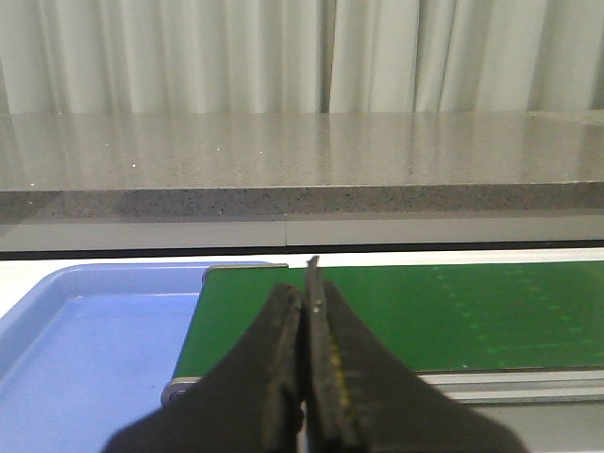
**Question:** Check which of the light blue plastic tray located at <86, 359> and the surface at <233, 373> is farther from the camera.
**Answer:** the light blue plastic tray located at <86, 359>

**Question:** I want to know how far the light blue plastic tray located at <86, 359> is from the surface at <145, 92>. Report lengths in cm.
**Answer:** about 73.6 centimeters

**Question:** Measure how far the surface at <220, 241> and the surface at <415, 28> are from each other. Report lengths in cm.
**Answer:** about 67.2 centimeters

